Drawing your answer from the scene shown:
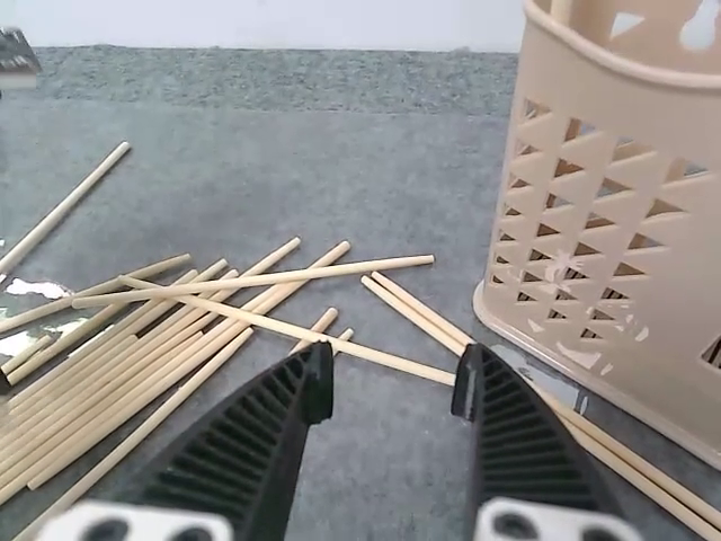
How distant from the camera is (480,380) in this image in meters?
0.11

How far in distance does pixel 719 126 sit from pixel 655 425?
5.60 inches

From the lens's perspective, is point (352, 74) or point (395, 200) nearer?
point (395, 200)

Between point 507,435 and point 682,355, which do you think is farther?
point 682,355

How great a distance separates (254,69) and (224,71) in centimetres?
2.5

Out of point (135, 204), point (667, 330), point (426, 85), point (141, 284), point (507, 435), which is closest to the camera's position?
point (507, 435)

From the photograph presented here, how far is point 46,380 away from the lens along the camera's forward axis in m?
0.27

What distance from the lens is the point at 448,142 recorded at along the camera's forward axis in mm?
347

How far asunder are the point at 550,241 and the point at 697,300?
0.05 meters

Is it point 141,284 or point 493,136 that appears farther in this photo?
point 493,136

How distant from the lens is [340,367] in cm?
25.5

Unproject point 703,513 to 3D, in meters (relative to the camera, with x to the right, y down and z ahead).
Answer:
(0.136, 0.097, 0.198)

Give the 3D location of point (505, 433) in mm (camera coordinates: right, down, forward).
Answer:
(28, 31, 96)

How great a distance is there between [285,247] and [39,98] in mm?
292

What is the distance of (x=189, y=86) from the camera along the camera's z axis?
420mm

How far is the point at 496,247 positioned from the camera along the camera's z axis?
0.727 feet

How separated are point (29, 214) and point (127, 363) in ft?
0.51

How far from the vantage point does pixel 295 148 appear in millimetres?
359

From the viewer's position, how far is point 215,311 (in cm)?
27.9

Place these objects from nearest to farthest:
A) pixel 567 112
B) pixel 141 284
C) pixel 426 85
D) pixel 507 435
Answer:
pixel 507 435 < pixel 567 112 < pixel 141 284 < pixel 426 85

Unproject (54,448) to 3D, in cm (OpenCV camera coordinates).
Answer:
(-14.2, 8.6, 24.3)

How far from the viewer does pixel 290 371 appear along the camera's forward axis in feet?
0.38
